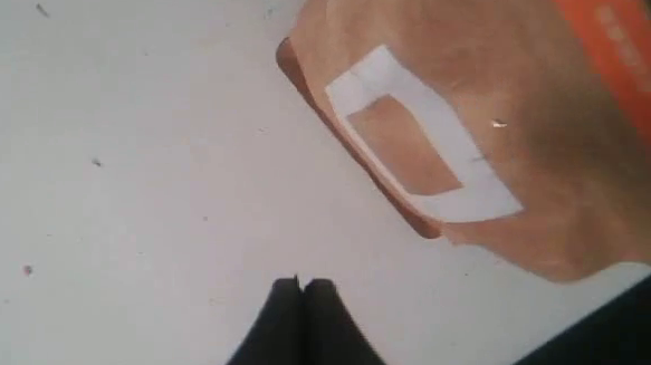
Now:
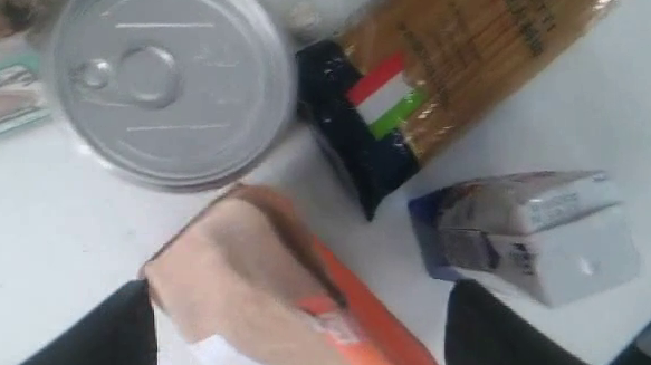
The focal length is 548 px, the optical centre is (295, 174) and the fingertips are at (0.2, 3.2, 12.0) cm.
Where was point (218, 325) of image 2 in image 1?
[385, 29]
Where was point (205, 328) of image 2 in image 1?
[368, 39]
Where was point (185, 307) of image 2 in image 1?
[353, 13]
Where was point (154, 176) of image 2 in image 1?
out of view
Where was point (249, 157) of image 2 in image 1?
out of view
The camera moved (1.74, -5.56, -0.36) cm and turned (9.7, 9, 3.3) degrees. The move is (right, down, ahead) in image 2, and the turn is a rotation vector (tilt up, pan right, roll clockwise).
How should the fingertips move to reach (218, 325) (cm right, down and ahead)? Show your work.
Match in image 1: (385, 29)
Lens distortion: small
Without the rotation = (385, 29) rotated by (-9.7, -9, -3.3) degrees = (291, 124)
Parallax in y = 124 - 325 = -201 px
Pixels from centre = 124 - 174 = -50 px
Depth = (focal length * move down - pixels from centre * move ahead) / parallax = (548 * (-5.56) - (-50) * (-0.36)) / (-201) = (-3046.88 - 18) / (-201) = -3064.88 / (-201) = 15.2 cm
Right of the camera = (x - centre x) * depth / focal length = (218 - 295) * 15.2 / 548 = -2.1 cm
Down from the camera = (y - centre y) * depth / focal length = (325 - 174) * 15.2 / 548 = 4.2 cm
Offset = (right, down, depth) - fingertips = (-2.1, 4.2, 15.2) - (0.2, 3.2, 12.0) = (-2.3, 1.0, 3.2) cm
Between the fingers? no
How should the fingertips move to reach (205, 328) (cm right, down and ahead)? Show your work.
Match in image 1: (368, 39)
Lens distortion: small
Without the rotation = (368, 39) rotated by (-9.7, -9, -3.3) degrees = (276, 134)
Parallax in y = 134 - 328 = -194 px
Pixels from centre = 134 - 174 = -40 px
Depth = (focal length * move down - pixels from centre * move ahead) / parallax = (548 * (-5.56) - (-40) * (-0.36)) / (-194) = (-3046.88 - 14.4) / (-194) = -3061.28 / (-194) = 15.8 cm
Right of the camera = (x - centre x) * depth / focal length = (205 - 295) * 15.8 / 548 = -2.6 cm
Down from the camera = (y - centre y) * depth / focal length = (328 - 174) * 15.8 / 548 = 4.4 cm
Offset = (right, down, depth) - fingertips = (-2.6, 4.4, 15.8) - (0.2, 3.2, 12.0) = (-2.8, 1.2, 3.8) cm
Between the fingers? no
